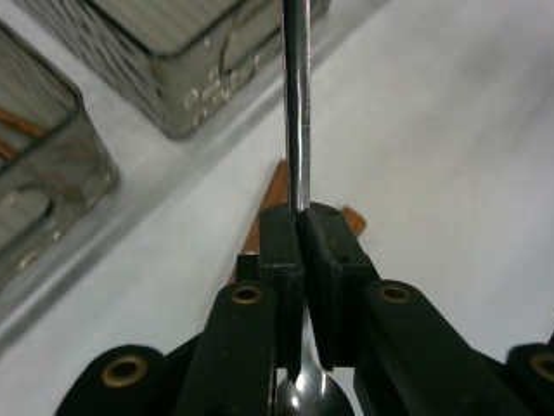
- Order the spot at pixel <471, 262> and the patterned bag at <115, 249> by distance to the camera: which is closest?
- No patterned bag in view, so I can't say.
- how far away is the handle at <296, 104> from the camera in this shot
- About 85 millimetres.
- How much distance separates the camera from the spot at pixel <236, 302>?
- About 67 millimetres.
- From where this photo was taken, how far away is the spot at pixel <251, 227>?
- About 205 millimetres.
